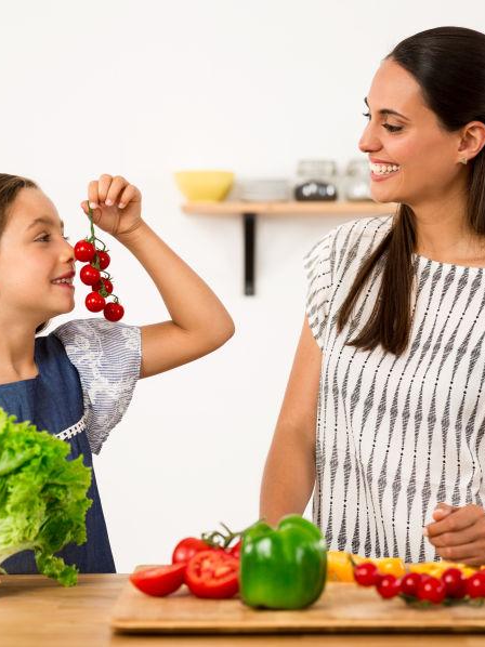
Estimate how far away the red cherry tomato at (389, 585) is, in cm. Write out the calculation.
Endpoints: (375, 586), (400, 586)
Real span ≈ 3.2 cm
Span in pixels = 400 − 375 = 25 px
Focal length ≈ 1120 px
Depth = focal length × real span ÷ span in pixels = 1120 × 3.2 ÷ 25 = 143.4 cm
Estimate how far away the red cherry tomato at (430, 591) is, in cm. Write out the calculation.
Endpoints: (430, 575), (430, 604)
Real span ≈ 3.5 cm
Span in pixels = 604 − 575 = 29 px
Depth = focal length × real span ÷ span in pixels = 1120 × 3.5 ÷ 29 = 135.2 cm
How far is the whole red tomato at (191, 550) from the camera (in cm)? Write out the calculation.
Endpoints: (171, 562), (207, 542)
Real span ≈ 5.6 cm
Span in pixels = √((207 − 171)² + (562 − 542)²) = 41 px
Depth = focal length × real span ÷ span in pixels = 1120 × 5.6 ÷ 41 = 153.0 cm
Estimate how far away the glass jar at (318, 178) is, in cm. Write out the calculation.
Endpoints: (293, 189), (338, 189)
Real span ≈ 15.9 cm
Span in pixels = 338 − 293 = 45 px
Depth = focal length × real span ÷ span in pixels = 1120 × 15.9 ÷ 45 = 395.7 cm
